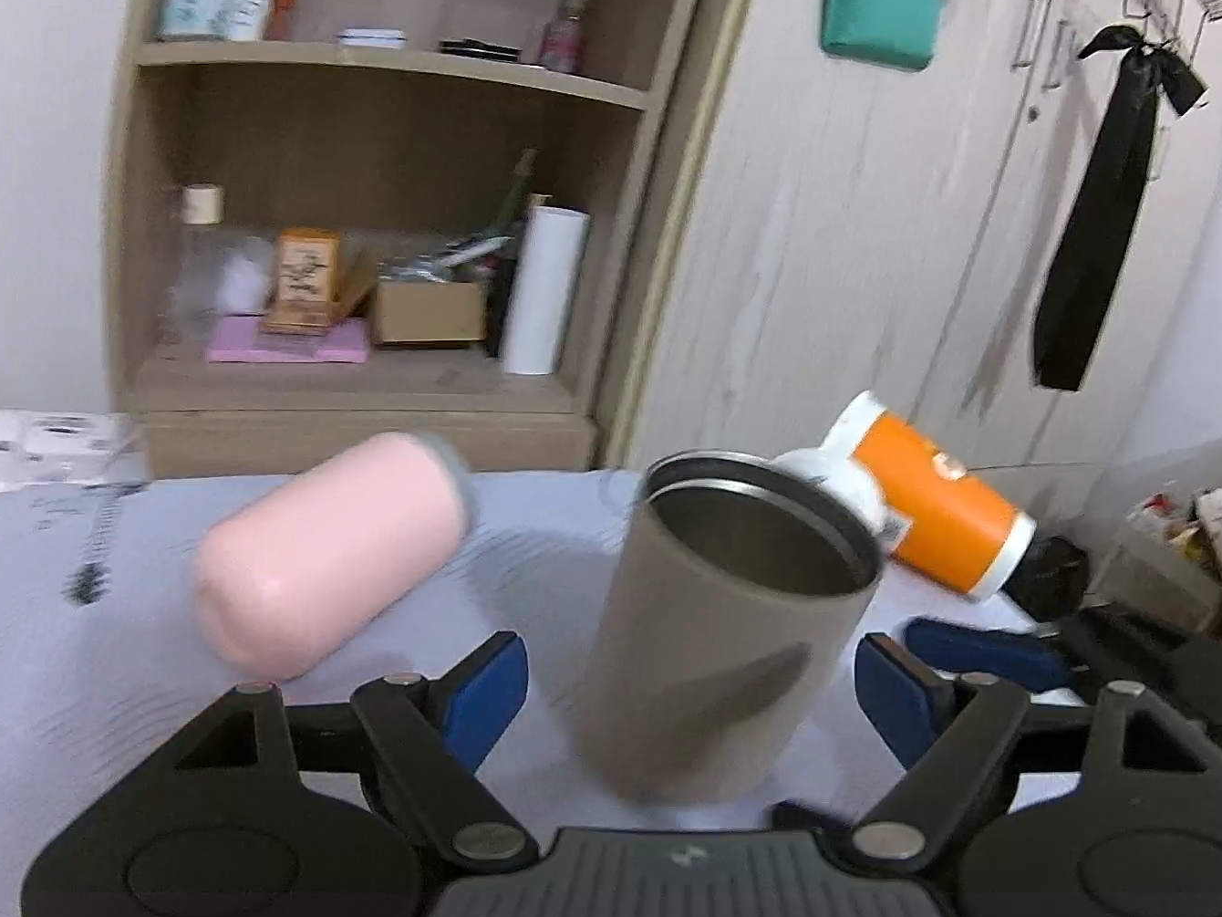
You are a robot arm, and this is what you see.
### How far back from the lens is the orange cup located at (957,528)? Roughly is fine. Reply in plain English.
The orange cup located at (957,528) has a depth from the camera of 374 millimeters.

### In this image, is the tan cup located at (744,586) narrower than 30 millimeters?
no

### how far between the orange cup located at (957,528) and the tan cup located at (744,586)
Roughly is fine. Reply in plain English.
The estimated distance from the tan cup located at (744,586) to the orange cup located at (957,528) is 253 millimeters.

